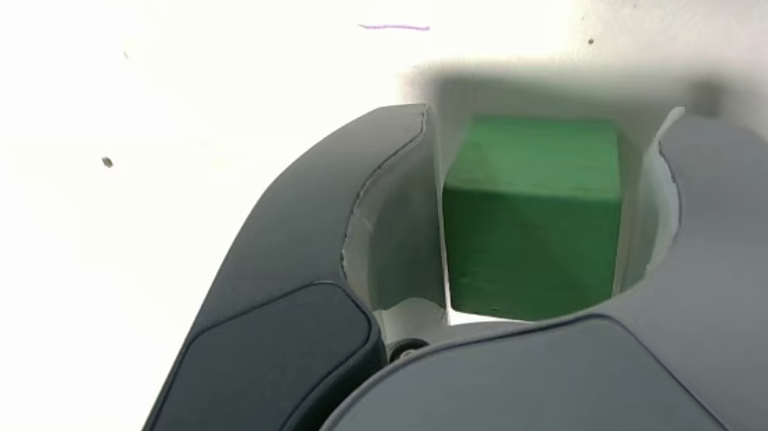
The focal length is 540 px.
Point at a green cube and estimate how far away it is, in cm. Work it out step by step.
Position in the image: (535, 215)
Edges: (444, 213), (620, 222)
Size in the image = √((620 - 444)² + (222 - 213)²) = 176 px
Real size ≈ 4.0 cm
Depth = focal length · real size / size in the image = 540 · 4.0 / 176 = 12.3 cm
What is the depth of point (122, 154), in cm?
20.4
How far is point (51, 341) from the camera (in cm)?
29.0
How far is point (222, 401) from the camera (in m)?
0.062
